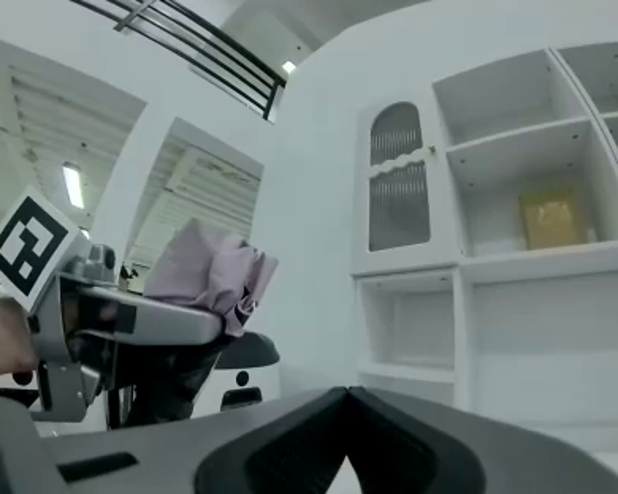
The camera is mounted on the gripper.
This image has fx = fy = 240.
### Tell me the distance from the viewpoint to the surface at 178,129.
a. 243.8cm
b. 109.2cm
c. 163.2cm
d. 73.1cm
c. 163.2cm

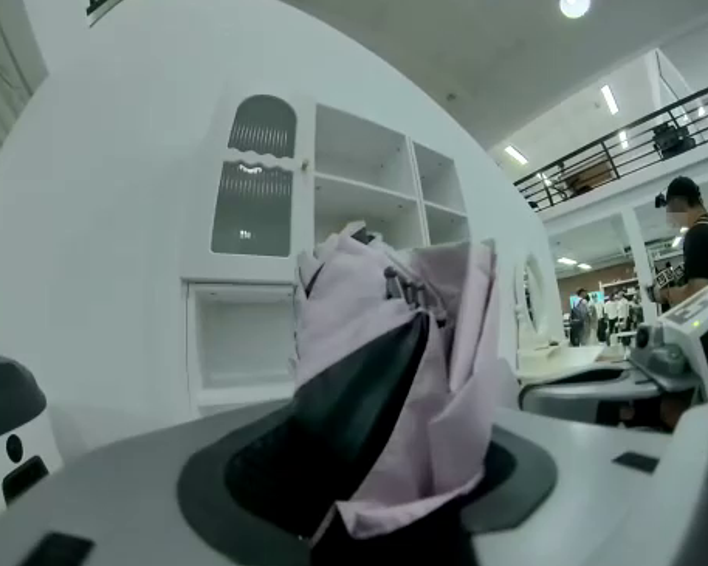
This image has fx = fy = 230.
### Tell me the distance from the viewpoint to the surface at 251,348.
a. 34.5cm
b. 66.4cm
b. 66.4cm

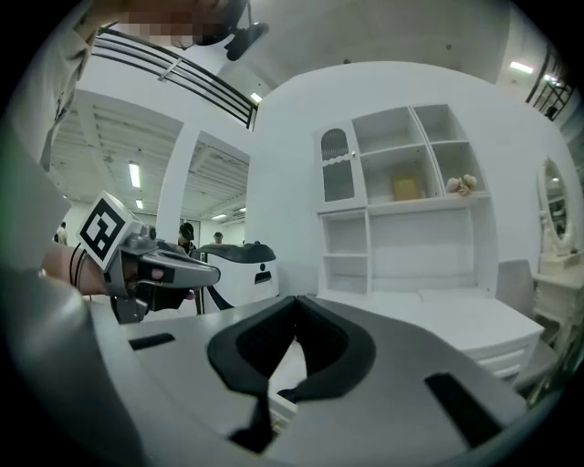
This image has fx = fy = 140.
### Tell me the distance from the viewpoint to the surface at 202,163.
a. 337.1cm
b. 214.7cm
b. 214.7cm

